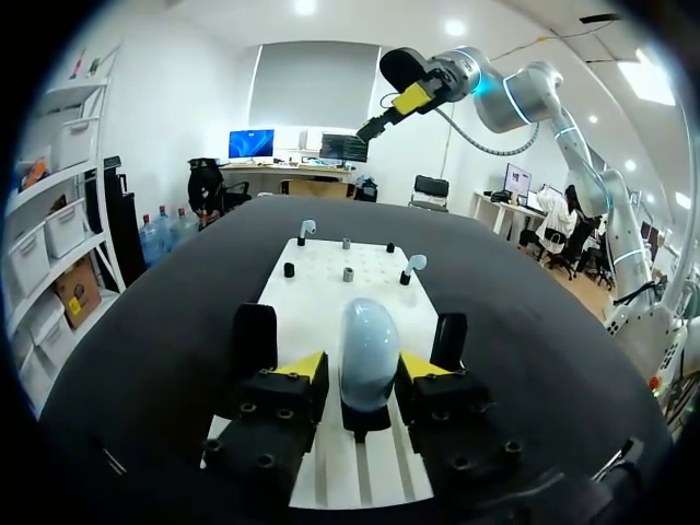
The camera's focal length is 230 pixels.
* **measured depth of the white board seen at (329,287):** 22.2 centimetres.
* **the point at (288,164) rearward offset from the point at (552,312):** 184.7 centimetres.
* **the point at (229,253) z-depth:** 26.6 centimetres.
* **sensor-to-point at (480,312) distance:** 22.1 centimetres.
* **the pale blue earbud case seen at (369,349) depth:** 8.4 centimetres.
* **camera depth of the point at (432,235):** 43.6 centimetres.
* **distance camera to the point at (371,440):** 9.4 centimetres.
